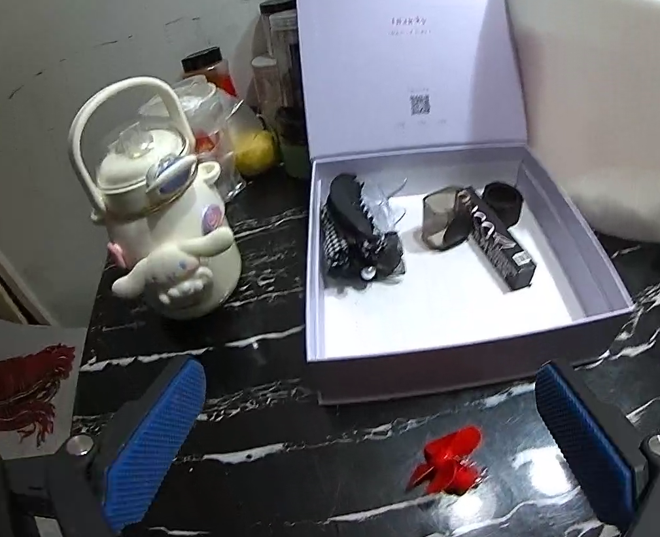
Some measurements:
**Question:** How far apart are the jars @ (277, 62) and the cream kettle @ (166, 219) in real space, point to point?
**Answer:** About 0.24 m

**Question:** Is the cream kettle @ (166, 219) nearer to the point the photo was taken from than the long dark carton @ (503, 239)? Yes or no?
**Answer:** Yes

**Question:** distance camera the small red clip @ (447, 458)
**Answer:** About 0.21 m

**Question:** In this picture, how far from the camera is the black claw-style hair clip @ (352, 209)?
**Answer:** About 0.31 m

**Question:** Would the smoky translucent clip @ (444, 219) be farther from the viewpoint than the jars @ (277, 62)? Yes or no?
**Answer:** No

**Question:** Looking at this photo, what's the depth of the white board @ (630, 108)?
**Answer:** About 0.25 m

